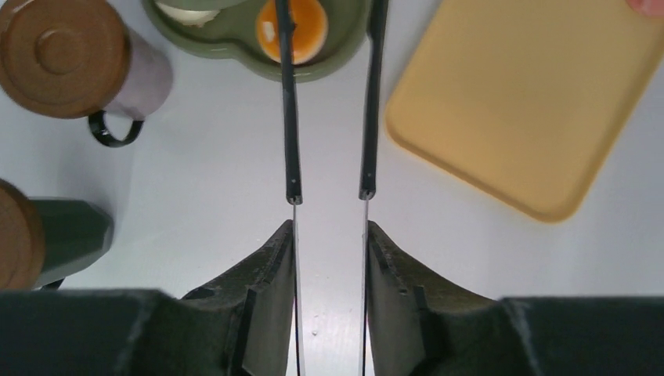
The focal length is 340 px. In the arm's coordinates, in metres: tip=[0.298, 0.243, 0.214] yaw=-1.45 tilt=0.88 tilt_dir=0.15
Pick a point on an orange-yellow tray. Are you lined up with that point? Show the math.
Orange-yellow tray: pixel (528, 72)
Going straight down, the gripper lands at: (338, 200)
Offset right in the image ~ 0.199 m
Offset up in the image ~ 0.135 m
Image right, in the arm's axes = (cos(yaw), sin(yaw)) = (cos(-1.45), sin(-1.45)) = (0.121, -0.993)
Image up, in the arm's axes = (-sin(yaw), cos(yaw)) = (0.993, 0.121)
Move = offset right * image right + offset up * image up = 0.199 * (0.121, -0.993) + 0.135 * (0.993, 0.121) = (0.158, -0.181) m
New position = tip + move = (0.298, 0.243) + (0.158, -0.181) = (0.456, 0.062) m
Distance to move = sqrt(0.158**2 + (-0.181)**2) = 0.240 m
Lined up (within 0.02 m)? 0.240 >= 0.02, so no
